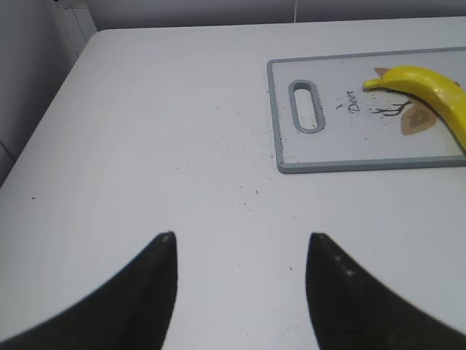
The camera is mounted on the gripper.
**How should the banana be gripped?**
Gently, around its middle

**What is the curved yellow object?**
A banana

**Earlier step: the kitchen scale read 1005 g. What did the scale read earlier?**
1005 g

**How far is the board seen at (341, 166) in front of your fingers, counting only the gripper's forward direction (cm)? Use a full sentence.**
The forward distance from the fingertips along the gripper's axis to the board seen at (341, 166) is 29.6 cm.

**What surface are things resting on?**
A white tabletop

**How much left-right adjustment before the fingers are lined up with the board seen at (341, 166) (cm)? Use a full sentence.**
The horizontal offset in the image from the tool tip to the board seen at (341, 166) is 12.2 cm right.

